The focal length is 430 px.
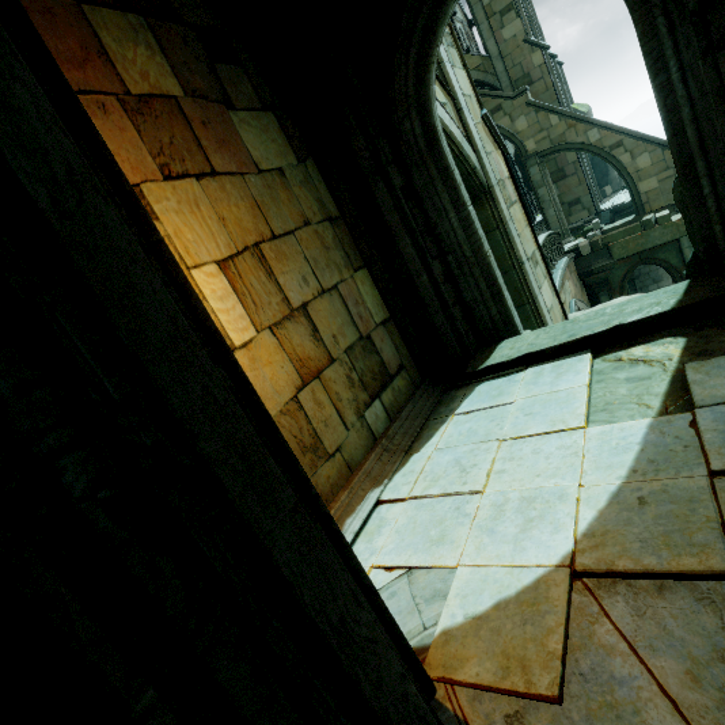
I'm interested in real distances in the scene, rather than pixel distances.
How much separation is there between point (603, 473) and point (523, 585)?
1130 mm

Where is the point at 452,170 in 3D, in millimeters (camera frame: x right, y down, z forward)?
(1279, -2717, 6171)

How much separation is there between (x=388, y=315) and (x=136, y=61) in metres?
3.80

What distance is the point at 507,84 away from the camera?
80.7ft

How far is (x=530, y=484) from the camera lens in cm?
355

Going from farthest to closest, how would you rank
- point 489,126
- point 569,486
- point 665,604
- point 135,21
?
1. point 489,126
2. point 135,21
3. point 569,486
4. point 665,604

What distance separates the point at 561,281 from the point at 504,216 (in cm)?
716

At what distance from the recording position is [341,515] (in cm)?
418

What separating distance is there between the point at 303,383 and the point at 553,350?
320cm

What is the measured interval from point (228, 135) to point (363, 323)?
8.31 ft

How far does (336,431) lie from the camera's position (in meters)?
4.66

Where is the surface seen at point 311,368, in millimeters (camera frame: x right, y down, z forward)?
(-539, 68, 4618)

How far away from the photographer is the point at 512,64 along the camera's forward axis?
951 inches

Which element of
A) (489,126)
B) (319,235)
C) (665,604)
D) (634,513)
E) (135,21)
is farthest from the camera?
(489,126)

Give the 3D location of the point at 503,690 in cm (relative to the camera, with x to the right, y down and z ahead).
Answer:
(72, 169, 219)

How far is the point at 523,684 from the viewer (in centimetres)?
216

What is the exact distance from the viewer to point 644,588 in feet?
7.66

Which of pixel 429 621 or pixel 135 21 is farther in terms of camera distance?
pixel 135 21

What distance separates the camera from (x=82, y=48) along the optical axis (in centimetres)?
353

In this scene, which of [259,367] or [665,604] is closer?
[665,604]

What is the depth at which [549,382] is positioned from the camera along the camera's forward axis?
16.2 ft

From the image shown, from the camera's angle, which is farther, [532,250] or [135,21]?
[532,250]

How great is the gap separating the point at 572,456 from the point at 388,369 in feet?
8.78
